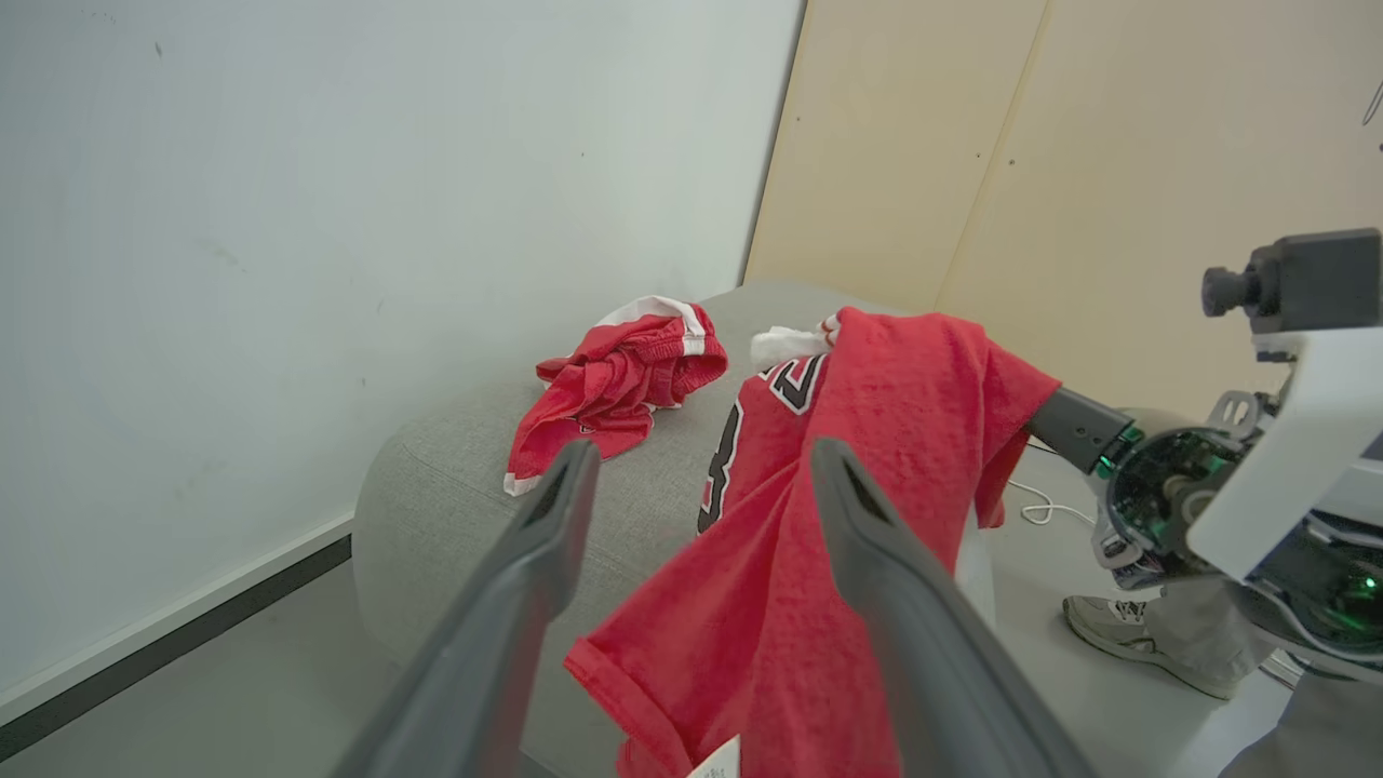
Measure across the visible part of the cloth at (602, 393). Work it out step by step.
Physical size ≈ 19.4 cm
Edge pixels: (509, 459), (708, 319)
Size in the image = √((708 − 509)² + (459 − 319)²) = 243 px
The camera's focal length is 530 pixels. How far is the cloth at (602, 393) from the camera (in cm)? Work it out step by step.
Distance from the camera = focal length × physical size / size in the image = 530 × 19.4 / 243 = 42.3 cm
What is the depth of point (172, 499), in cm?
48.9
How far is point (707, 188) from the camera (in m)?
1.27
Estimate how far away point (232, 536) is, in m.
0.56
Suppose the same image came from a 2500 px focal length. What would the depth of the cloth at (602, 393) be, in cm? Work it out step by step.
Distance from the camera = focal length × physical size / size in the image = 2500 × 19.4 / 243 = 199.6 cm
